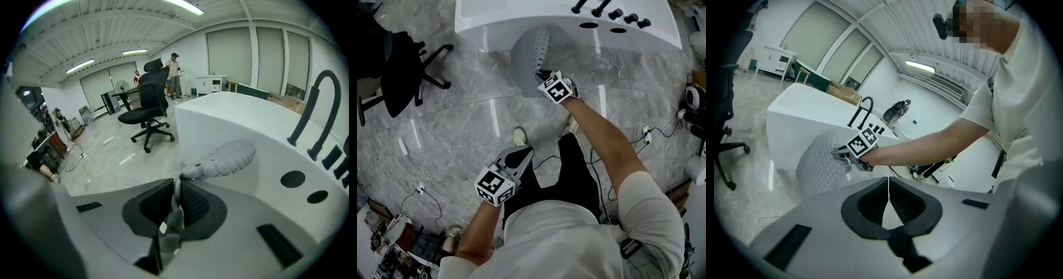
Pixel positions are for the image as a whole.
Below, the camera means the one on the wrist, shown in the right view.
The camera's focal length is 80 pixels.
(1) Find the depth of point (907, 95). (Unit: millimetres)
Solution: 3543 mm.
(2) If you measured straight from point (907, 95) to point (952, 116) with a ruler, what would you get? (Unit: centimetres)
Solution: 213.0 cm.
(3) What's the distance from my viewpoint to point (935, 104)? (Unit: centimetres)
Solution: 283.6 cm.
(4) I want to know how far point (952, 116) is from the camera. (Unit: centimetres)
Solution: 246.9 cm.
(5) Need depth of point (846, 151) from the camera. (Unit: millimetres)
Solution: 274 mm.
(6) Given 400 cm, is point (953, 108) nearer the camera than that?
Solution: Yes.
